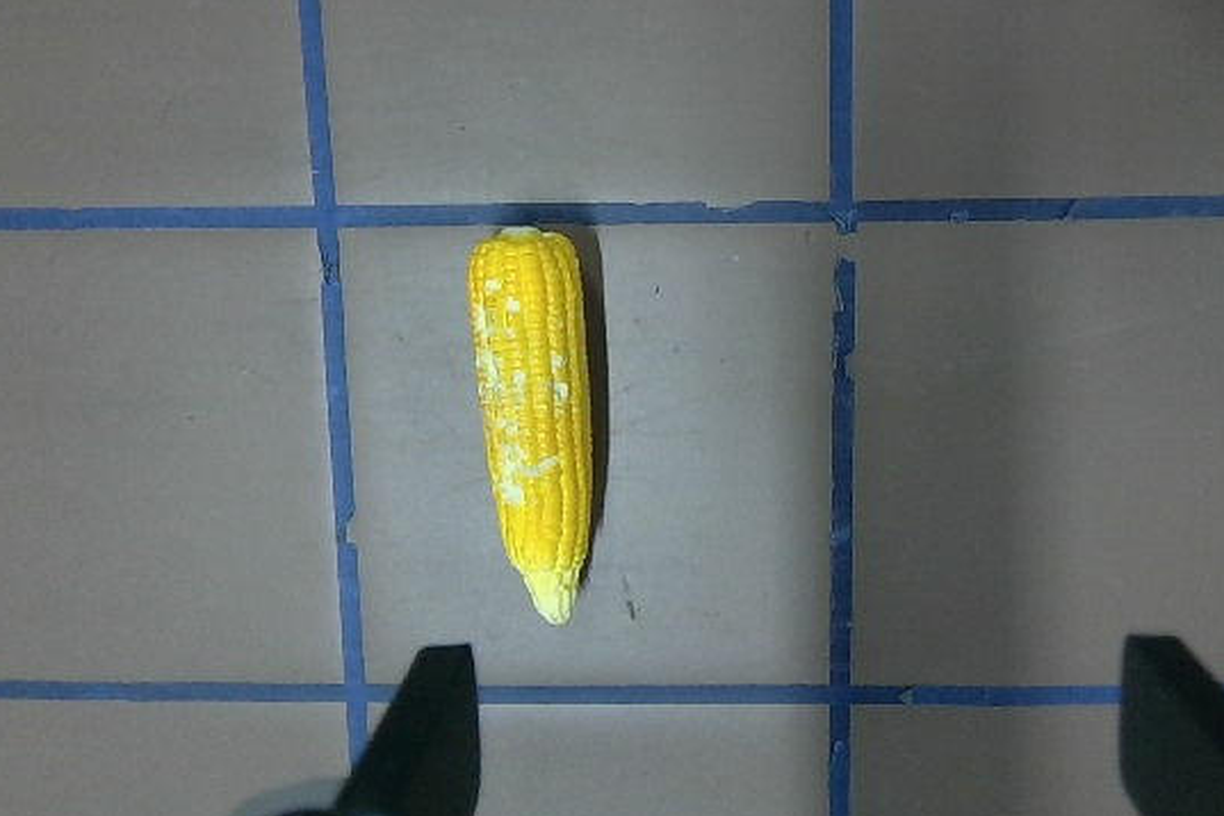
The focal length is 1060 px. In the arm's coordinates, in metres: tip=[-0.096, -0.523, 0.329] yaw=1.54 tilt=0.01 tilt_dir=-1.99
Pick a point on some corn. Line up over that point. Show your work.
Corn: at (527, 315)
Where the gripper would land: (750, 333)
Offset right in the picture ≈ -0.094 m
Offset up in the picture ≈ 0.017 m
Picture right, in the arm's axes = (cos(yaw), sin(yaw)) = (cos(1.54), sin(1.54)) = (0.031, 1.000)
Picture up, in the arm's axes = (-sin(yaw), cos(yaw)) = (-1.000, 0.031)
Move = offset right × picture right + offset up × picture up = -0.094 × (0.031, 1.000) + 0.017 × (-1.000, 0.031) = (-0.020, -0.093) m
Target = tip + move = (-0.096, -0.523) + (-0.020, -0.093) = (-0.116, -0.616) m
Length of the move = √((-0.020)² + (-0.093)²) = 0.095 m
Already lined up (within 0.02 m)? 0.095 ≥ 0.02, so no
